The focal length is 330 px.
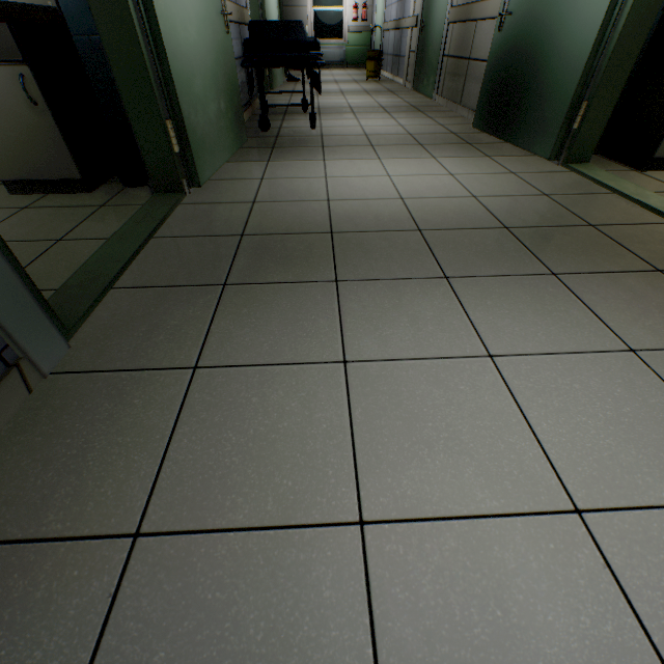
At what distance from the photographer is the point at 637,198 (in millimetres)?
2152

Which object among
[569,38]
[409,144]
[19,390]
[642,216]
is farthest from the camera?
[409,144]

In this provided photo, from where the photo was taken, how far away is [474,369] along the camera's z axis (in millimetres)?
1094

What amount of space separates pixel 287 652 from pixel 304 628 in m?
0.04

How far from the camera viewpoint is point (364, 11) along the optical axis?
10.9 m

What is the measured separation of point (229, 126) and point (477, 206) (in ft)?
7.32

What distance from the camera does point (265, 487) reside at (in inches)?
32.0

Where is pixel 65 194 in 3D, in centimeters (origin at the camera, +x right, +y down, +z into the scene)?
(-191, -98, 238)

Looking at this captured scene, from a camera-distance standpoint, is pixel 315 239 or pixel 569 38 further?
pixel 569 38

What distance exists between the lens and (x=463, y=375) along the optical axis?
1.08m

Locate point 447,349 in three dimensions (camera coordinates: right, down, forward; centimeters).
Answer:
(41, 6, 117)

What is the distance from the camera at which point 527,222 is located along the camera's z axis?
1.96 metres

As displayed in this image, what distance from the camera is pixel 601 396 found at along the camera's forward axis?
1008 millimetres

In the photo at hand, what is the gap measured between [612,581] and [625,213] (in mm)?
2233

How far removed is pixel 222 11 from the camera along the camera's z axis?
2586 millimetres

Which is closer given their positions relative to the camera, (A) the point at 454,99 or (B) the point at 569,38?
(B) the point at 569,38

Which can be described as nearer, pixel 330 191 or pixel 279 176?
pixel 330 191

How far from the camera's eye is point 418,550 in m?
0.71

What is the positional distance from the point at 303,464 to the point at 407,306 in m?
0.77

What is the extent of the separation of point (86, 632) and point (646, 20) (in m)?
3.96

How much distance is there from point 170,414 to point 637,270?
2054mm

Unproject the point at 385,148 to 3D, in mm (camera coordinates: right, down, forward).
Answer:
(528, -1811, 3283)

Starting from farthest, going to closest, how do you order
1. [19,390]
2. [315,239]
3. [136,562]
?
1. [315,239]
2. [19,390]
3. [136,562]
